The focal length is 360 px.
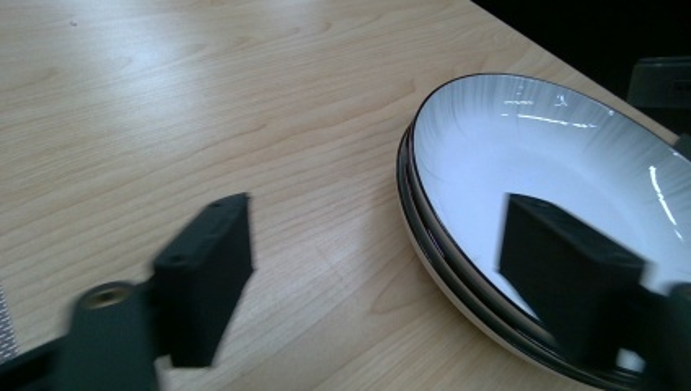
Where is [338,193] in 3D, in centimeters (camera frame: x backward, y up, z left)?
(-20.1, 0.2, 0.4)

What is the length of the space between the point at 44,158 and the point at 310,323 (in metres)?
0.155

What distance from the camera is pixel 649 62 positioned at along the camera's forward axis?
21.0 cm

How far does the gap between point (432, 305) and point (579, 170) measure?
0.137 meters

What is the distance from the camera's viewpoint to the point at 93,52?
0.755 feet

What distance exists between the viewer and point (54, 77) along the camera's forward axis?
21.0 centimetres

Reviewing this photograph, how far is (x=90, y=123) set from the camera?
0.639ft

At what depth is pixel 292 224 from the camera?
0.598 ft

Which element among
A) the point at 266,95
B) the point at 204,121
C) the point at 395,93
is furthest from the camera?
the point at 395,93

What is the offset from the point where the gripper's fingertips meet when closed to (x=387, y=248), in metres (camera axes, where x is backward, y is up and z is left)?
(-0.071, -0.020, -0.012)

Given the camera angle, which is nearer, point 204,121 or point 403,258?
point 403,258

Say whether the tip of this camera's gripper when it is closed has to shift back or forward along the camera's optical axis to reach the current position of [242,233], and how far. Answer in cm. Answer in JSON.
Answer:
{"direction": "back", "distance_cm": 2.5}

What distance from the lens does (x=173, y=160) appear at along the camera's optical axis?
191 millimetres

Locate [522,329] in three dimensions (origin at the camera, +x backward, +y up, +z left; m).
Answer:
(-0.125, -0.048, -0.063)

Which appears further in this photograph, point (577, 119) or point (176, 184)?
point (577, 119)

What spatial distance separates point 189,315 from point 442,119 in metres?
0.172

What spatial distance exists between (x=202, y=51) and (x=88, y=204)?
143 millimetres

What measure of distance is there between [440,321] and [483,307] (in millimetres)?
39

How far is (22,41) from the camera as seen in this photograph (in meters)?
0.223

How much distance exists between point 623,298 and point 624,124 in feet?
0.659

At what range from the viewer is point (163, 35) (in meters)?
0.257

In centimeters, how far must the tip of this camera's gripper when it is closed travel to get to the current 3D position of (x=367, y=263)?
6.9

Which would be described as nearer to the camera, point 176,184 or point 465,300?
point 465,300

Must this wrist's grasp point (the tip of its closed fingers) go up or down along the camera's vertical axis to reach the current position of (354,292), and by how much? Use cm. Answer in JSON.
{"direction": "down", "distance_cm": 3.8}

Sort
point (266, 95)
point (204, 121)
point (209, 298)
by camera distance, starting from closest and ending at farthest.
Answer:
point (209, 298)
point (204, 121)
point (266, 95)

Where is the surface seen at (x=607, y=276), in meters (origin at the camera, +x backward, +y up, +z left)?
(-0.063, -0.015, -0.047)

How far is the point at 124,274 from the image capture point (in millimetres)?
149
